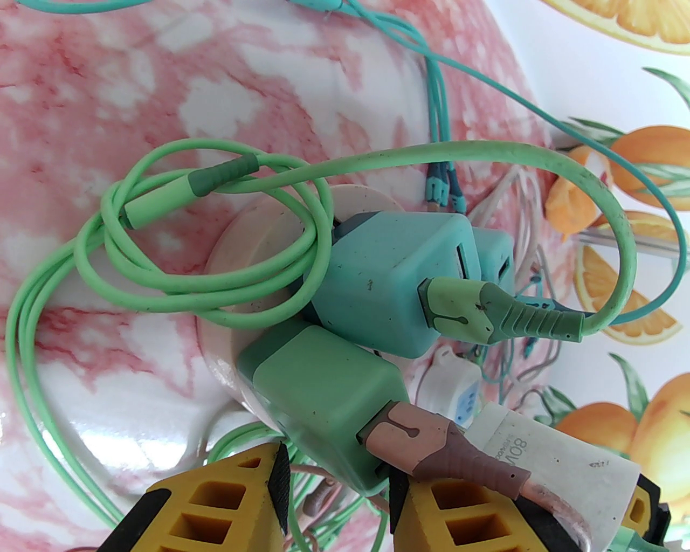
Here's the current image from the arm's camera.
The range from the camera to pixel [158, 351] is 0.115 m.
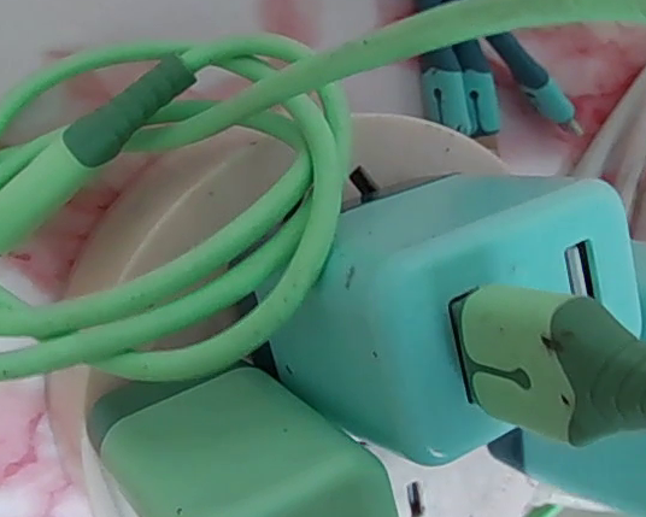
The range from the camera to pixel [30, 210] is 0.112 m.
